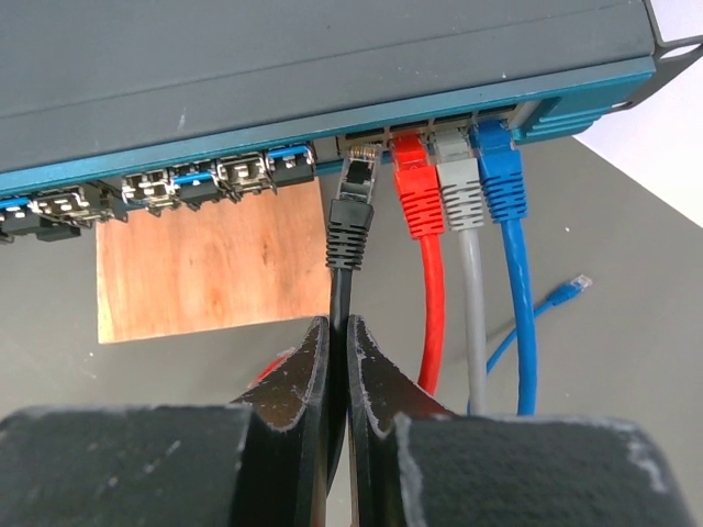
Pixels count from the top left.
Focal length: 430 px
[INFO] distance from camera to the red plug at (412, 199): 14 cm
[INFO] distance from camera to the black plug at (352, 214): 13 cm
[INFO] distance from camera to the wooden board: 41 cm
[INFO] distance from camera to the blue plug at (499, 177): 14 cm
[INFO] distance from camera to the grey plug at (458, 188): 14 cm
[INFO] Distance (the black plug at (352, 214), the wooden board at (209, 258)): 31 cm
